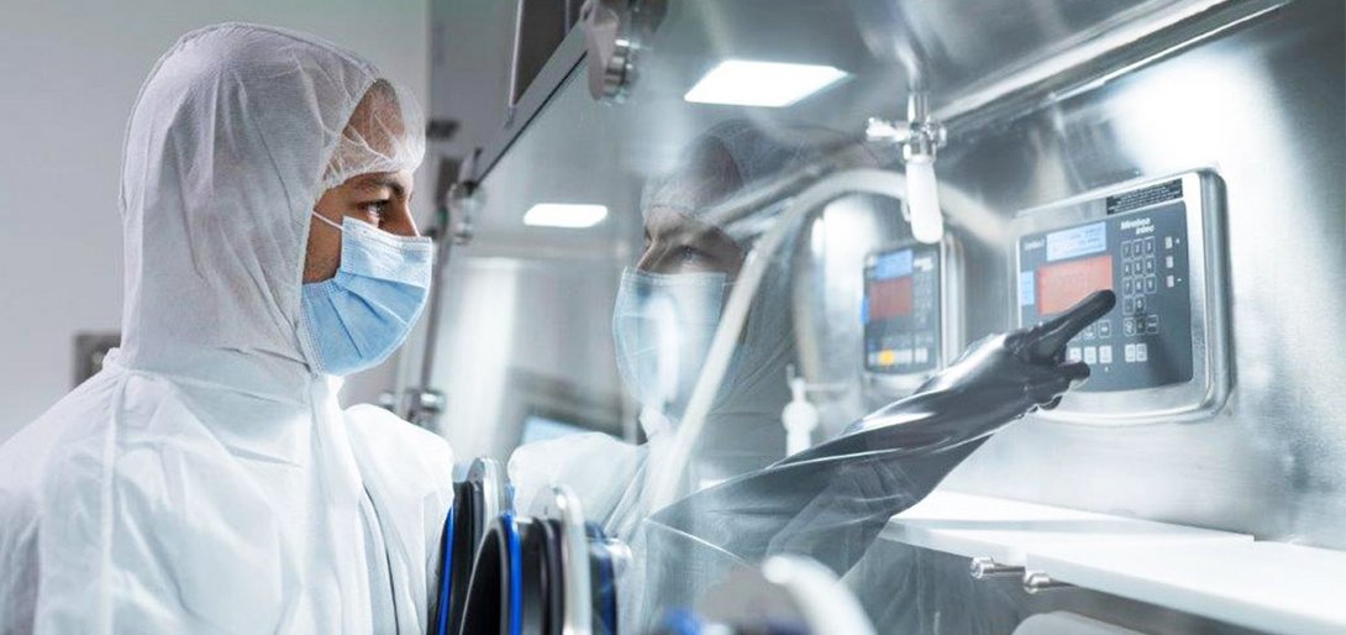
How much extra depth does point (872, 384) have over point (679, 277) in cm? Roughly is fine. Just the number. 52
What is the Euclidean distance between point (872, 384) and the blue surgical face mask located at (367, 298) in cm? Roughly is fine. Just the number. 57
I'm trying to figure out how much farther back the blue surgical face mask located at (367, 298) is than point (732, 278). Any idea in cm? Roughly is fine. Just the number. 22
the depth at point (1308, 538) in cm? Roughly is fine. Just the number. 104
